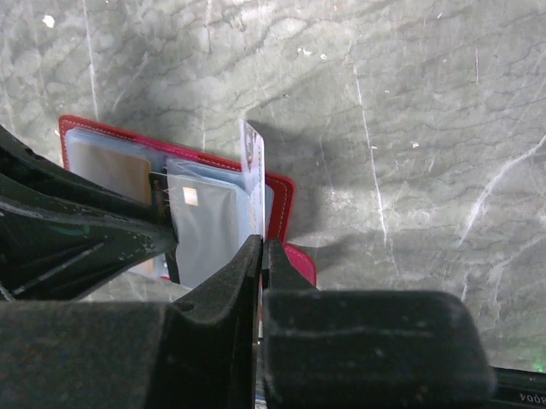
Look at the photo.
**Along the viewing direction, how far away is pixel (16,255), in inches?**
6.2in

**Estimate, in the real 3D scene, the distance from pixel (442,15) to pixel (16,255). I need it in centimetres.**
20.9cm

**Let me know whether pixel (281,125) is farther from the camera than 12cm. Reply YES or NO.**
YES

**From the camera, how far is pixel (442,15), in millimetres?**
128mm

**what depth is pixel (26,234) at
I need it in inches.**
6.1in

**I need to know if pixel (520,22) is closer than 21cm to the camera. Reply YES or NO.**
YES

